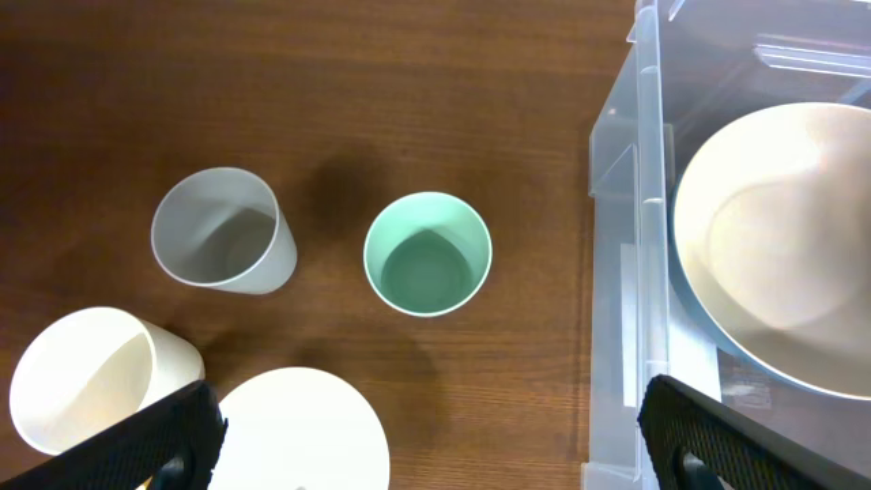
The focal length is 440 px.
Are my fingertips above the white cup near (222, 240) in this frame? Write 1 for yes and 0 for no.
0
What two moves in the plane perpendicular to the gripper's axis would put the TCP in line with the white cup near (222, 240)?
0.162 m left, then 0.071 m down
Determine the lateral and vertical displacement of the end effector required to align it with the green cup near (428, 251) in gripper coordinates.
0.007 m left, then 0.083 m down
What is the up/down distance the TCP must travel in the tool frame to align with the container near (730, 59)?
0.055 m up
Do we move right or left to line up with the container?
right
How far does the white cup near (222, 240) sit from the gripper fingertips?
0.291 m
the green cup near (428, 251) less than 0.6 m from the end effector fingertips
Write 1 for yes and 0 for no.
1
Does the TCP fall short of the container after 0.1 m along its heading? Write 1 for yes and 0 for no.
1
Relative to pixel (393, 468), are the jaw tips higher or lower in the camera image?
higher
